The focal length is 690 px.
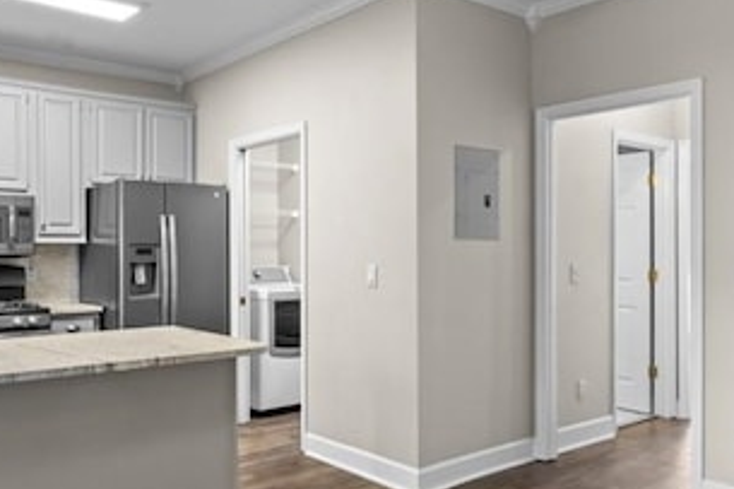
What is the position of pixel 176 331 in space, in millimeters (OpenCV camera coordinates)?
(-874, 395, 3077)

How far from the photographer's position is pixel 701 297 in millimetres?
3545

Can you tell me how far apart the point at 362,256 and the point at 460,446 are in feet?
3.79

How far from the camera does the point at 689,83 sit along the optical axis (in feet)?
11.8

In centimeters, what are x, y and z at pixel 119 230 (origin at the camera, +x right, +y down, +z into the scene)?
(-167, -10, 448)

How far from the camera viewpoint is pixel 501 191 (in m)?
4.08

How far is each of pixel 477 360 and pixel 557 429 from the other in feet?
2.67

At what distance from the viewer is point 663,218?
5.40m

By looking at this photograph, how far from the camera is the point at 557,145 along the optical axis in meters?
4.35

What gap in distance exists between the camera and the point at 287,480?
12.3 ft

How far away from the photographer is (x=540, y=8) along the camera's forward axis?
4168 millimetres

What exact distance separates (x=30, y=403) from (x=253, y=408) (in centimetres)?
312

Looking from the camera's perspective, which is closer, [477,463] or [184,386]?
[184,386]

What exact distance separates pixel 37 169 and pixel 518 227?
3214 mm

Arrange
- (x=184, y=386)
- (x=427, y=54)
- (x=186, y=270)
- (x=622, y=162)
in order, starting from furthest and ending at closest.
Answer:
(x=622, y=162) → (x=186, y=270) → (x=427, y=54) → (x=184, y=386)

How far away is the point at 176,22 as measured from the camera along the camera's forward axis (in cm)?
424

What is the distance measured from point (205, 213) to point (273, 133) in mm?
774

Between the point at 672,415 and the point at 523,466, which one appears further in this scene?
the point at 672,415

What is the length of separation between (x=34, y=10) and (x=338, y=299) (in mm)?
2464

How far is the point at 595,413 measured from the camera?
4640 mm

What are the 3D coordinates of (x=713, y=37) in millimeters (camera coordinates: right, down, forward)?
(1626, -985, 3519)

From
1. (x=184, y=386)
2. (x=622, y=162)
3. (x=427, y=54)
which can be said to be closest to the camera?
(x=184, y=386)
